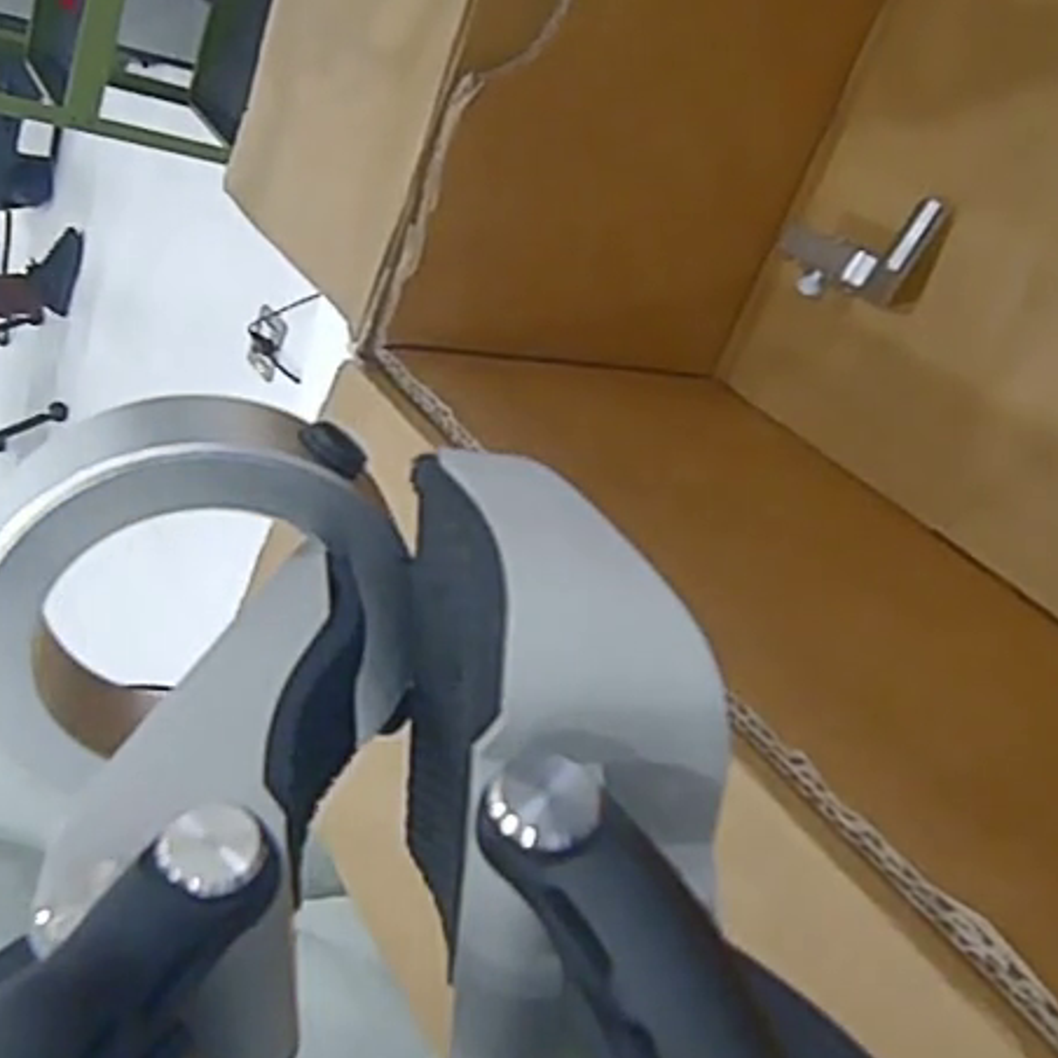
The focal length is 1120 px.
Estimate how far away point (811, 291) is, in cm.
36.9
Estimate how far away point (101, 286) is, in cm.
294.2
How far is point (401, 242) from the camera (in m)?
0.35
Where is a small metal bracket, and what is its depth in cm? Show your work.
Location: (836, 263)
Edges: (799, 276), (935, 248)
Span in the image = √((935 − 799)² + (276 − 248)²) = 139 px
True span ≈ 4.3 cm
Depth = focal length × true span / span in the image = 1120 × 4.3 / 139 = 34.6 cm
